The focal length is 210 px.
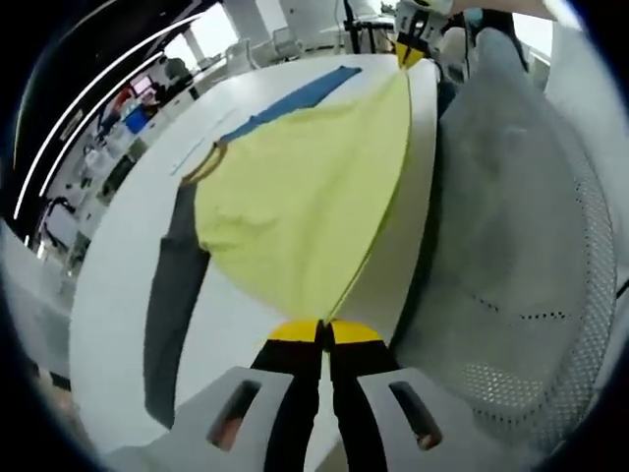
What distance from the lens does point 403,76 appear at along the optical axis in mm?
225

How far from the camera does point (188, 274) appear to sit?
0.251 m

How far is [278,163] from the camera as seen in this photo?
12.33 inches

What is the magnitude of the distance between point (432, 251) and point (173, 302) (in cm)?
34.6

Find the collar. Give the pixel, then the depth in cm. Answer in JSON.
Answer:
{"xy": [204, 164], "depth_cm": 38.6}

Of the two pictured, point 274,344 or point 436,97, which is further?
point 436,97

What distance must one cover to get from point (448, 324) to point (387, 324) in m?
0.061

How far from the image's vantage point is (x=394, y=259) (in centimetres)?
20.1

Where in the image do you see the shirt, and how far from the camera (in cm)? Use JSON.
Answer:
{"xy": [295, 206], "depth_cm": 25.7}

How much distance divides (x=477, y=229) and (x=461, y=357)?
140 millimetres

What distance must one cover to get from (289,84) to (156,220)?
20.96 inches

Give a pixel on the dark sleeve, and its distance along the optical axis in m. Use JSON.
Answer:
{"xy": [167, 295], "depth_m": 0.243}

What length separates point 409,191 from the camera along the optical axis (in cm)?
23.5

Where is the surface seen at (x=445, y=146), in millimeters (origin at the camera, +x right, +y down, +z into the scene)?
(188, -131, 260)

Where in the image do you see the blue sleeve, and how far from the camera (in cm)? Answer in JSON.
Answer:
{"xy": [295, 96], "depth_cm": 44.5}

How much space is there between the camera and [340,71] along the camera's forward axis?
491 mm

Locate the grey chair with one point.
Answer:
(511, 256)

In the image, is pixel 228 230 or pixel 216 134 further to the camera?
pixel 216 134

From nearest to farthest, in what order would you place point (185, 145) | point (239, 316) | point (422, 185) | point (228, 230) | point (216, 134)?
point (239, 316) → point (422, 185) → point (228, 230) → point (216, 134) → point (185, 145)

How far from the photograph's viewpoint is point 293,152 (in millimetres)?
318

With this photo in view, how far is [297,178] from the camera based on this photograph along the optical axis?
0.284 meters

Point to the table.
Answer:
(118, 295)

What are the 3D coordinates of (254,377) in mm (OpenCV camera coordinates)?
(-24, 50, 57)
